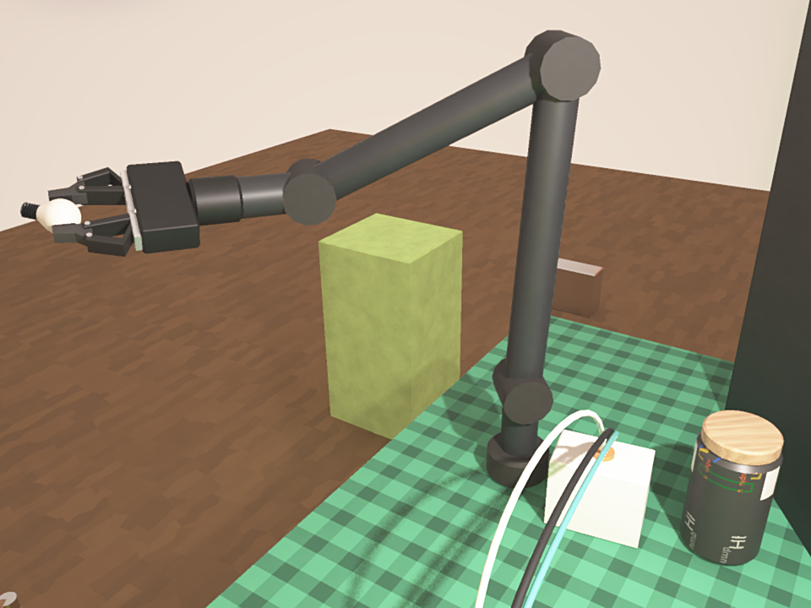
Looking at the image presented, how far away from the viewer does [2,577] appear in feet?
6.392

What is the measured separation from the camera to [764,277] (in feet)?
2.624

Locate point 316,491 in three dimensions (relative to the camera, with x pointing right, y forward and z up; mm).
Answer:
(-269, 2237, -566)

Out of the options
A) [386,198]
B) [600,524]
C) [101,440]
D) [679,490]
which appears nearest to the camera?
[600,524]

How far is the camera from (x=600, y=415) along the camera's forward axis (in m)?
0.924

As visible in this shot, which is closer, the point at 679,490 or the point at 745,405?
the point at 679,490

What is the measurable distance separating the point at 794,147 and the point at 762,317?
0.185 meters

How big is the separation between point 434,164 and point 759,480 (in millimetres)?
5031

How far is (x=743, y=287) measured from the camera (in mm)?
3496

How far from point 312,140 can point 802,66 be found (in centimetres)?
578.5

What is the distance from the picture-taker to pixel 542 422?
35.93 inches

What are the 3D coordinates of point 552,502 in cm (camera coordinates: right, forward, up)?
(14.6, 73.8, -19.9)

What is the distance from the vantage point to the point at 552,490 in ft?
2.401

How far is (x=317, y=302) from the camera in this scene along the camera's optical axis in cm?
341.7

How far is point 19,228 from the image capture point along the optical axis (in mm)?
4394

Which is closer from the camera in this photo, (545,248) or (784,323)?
(545,248)

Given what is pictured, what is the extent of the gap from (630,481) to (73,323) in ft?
10.072
